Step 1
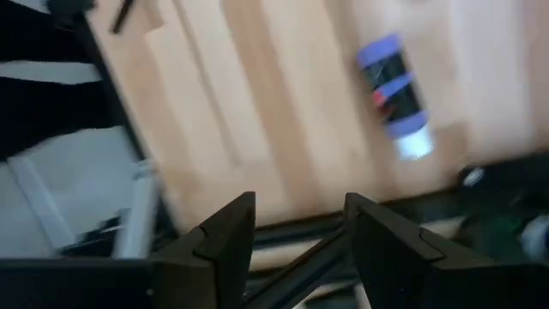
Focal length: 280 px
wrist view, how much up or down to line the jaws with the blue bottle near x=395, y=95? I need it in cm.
Offset is 2.3 centimetres up.

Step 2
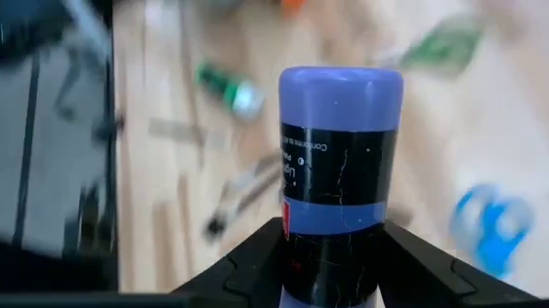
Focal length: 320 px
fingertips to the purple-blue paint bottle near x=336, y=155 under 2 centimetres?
nope

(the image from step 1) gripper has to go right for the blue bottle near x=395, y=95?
yep

